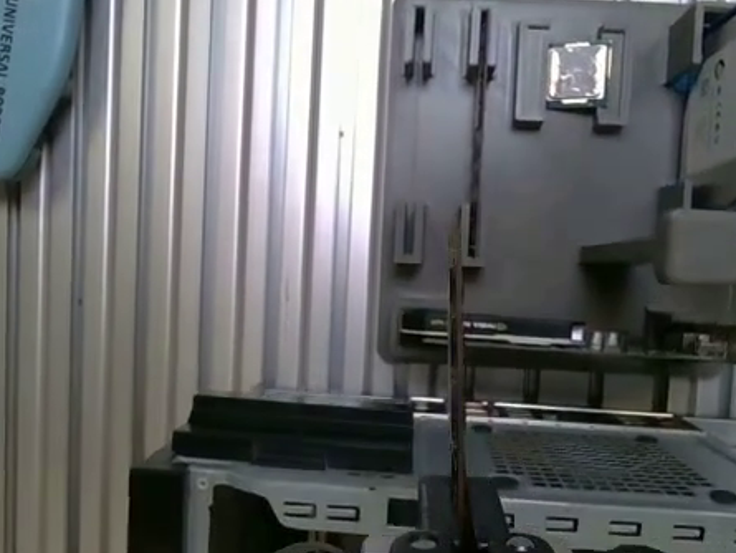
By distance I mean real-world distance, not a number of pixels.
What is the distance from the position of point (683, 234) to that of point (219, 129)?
0.267 meters

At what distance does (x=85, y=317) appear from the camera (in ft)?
1.312

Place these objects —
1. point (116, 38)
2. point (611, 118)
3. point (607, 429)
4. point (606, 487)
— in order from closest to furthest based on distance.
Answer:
point (606, 487), point (607, 429), point (611, 118), point (116, 38)

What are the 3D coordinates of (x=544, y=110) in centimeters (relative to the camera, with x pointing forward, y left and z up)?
(36.7, -10.0, 9.3)

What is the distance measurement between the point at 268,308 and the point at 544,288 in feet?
0.535

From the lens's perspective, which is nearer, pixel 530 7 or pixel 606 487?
pixel 606 487

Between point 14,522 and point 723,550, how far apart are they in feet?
1.311

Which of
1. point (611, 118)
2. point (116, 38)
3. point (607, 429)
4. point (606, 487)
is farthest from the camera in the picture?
point (116, 38)

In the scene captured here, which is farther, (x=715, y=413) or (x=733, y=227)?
(x=715, y=413)

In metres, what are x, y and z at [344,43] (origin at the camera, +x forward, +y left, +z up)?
(0.391, 0.013, 0.135)

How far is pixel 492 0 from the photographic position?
379 mm

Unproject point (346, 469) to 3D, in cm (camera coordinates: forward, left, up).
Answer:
(23.6, 0.8, -7.0)

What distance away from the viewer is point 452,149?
379mm

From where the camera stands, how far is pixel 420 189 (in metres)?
0.380

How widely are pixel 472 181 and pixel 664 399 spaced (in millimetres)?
174

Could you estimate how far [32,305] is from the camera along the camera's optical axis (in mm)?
403

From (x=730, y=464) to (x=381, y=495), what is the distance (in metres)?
0.166

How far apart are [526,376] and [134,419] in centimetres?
23.8

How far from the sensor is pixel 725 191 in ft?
1.027

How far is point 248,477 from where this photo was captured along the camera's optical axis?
22.6 cm

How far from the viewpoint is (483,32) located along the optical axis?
1.181 feet

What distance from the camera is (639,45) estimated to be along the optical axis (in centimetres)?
37.1

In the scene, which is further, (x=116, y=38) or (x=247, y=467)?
(x=116, y=38)
